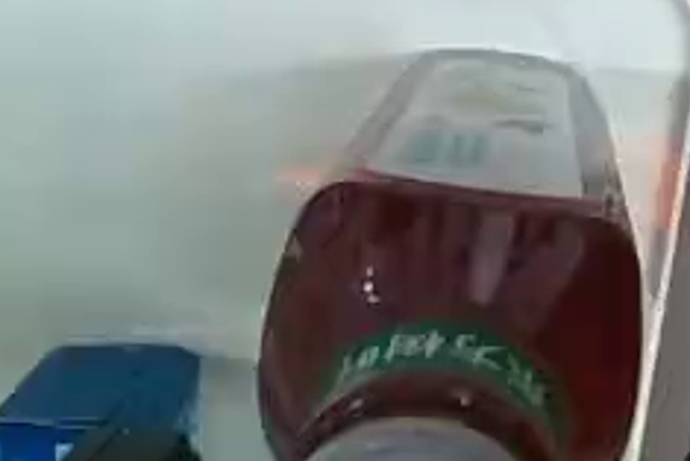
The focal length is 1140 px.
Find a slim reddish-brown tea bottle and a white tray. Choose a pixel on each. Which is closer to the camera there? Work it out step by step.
Slim reddish-brown tea bottle: pixel (453, 350), depth: about 17.8 cm
White tray: pixel (133, 66), depth: about 38.1 cm
Comparison: 17.8 < 38.1
Answer: slim reddish-brown tea bottle
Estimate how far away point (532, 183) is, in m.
0.228
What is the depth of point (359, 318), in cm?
19.5
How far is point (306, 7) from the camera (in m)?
0.376
